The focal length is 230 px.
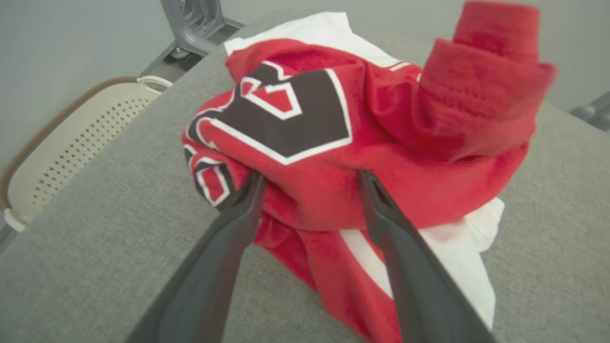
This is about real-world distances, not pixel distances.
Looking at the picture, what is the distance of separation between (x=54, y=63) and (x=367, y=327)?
531 mm

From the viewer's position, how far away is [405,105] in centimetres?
8.9

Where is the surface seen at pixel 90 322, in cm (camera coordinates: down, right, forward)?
(7.8, -10.5, 10.7)

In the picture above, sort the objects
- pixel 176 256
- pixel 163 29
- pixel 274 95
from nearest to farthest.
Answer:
pixel 274 95 < pixel 176 256 < pixel 163 29

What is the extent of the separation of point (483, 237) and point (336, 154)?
11.6 centimetres

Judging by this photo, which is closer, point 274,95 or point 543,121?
point 274,95

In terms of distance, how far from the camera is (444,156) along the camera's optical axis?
0.09m

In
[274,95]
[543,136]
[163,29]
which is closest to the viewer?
[274,95]

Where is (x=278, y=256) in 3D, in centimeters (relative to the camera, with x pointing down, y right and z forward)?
(5.0, -1.4, 12.5)

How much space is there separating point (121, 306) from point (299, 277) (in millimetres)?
90

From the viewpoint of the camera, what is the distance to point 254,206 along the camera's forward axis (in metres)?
0.09

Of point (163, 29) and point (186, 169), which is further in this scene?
point (163, 29)

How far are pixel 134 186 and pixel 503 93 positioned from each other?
18.3 centimetres

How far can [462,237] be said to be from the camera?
120 millimetres

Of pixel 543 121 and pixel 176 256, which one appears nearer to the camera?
pixel 176 256

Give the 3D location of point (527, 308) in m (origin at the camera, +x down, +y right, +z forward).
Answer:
(0.084, 0.129, 0.126)

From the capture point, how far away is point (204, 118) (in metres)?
0.10

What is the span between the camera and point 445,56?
73mm

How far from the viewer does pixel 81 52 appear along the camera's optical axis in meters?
0.37

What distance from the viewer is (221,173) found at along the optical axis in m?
0.10

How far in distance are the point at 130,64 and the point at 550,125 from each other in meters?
0.66

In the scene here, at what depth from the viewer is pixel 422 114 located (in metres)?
0.08
